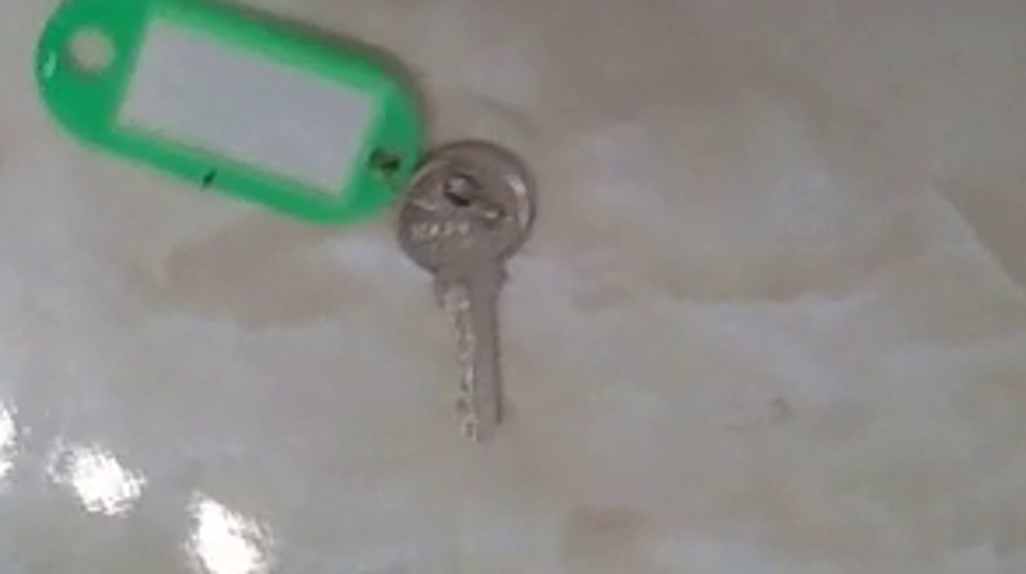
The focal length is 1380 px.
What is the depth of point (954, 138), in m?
0.19
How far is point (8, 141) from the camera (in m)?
0.17
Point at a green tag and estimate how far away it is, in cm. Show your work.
Pixel: (225, 96)
Opposite edges: (42, 35), (413, 163)
Span in the image = sqrt((413 - 42)^2 + (163 - 35)^2) = 392 px
Actual span: about 4.9 cm
Depth = focal length * actual span / span in the image = 1380 * 4.9 / 392 = 17.3 cm
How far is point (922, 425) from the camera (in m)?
0.20
